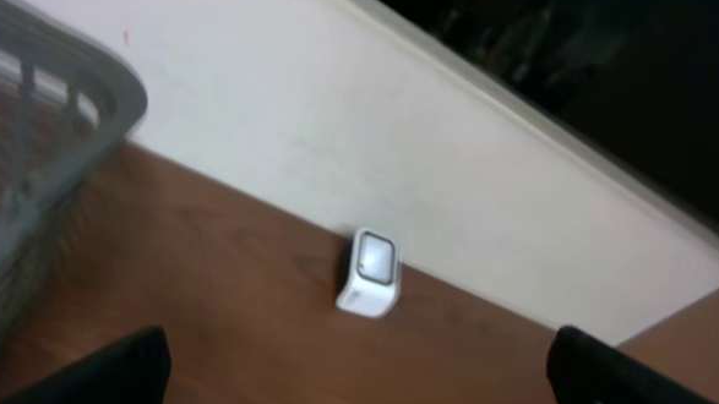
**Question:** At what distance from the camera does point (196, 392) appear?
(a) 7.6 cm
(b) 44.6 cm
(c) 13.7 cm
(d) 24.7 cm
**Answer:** b

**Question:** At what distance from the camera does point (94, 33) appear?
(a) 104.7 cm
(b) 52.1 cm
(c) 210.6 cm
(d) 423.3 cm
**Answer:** b

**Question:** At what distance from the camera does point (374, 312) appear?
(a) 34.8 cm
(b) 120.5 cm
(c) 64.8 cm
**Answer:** c

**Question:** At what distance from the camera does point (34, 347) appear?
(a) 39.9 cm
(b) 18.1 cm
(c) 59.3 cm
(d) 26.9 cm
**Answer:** a

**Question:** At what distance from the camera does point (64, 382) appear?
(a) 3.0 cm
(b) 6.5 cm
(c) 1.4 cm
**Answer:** b

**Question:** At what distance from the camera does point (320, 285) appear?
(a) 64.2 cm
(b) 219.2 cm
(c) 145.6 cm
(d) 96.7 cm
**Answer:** a

